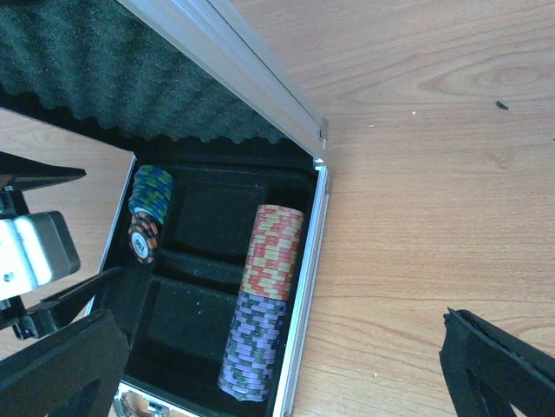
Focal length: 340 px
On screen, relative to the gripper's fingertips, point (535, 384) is lower.
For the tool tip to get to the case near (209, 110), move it 5.0 cm to the left, 3.2 cm up and 16.2 cm forward.
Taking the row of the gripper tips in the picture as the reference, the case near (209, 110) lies above it.
